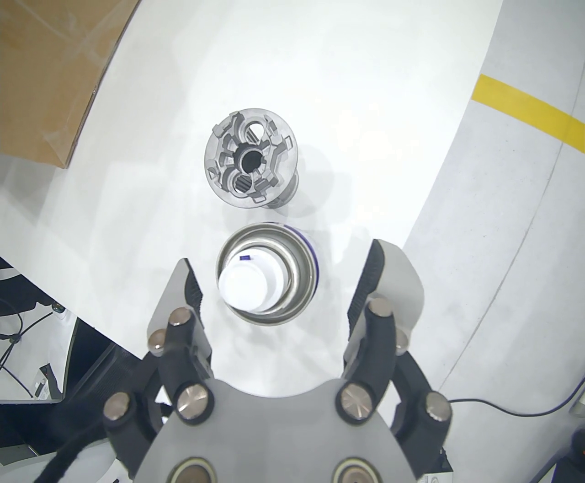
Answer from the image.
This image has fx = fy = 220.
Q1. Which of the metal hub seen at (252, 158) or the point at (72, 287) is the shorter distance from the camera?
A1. The metal hub seen at (252, 158).

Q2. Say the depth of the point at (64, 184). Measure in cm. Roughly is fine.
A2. Roughly 24 cm.

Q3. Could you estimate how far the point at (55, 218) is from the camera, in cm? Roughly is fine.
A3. Roughly 24 cm.

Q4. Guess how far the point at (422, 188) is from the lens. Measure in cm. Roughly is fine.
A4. Roughly 17 cm.

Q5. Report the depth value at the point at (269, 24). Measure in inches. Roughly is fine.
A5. Roughly 7 in.

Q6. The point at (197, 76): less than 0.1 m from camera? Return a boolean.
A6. False

